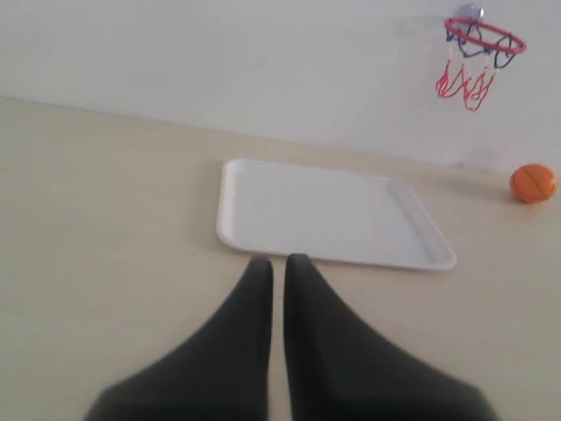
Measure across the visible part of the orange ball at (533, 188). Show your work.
Physical size ≈ 5.6 cm
Opposite edges: (533, 164), (533, 202)
Size in the image = 202 - 164 = 38 px
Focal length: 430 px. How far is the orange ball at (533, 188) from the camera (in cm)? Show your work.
Distance = focal length · physical size / size in the image = 430 · 5.6 / 38 = 63.4 cm
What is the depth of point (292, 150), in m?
0.668
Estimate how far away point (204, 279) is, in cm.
39.0
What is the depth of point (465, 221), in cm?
56.9
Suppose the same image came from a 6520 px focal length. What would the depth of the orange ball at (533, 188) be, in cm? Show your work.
Distance = focal length · physical size / size in the image = 6520 · 5.6 / 38 = 960.8 cm
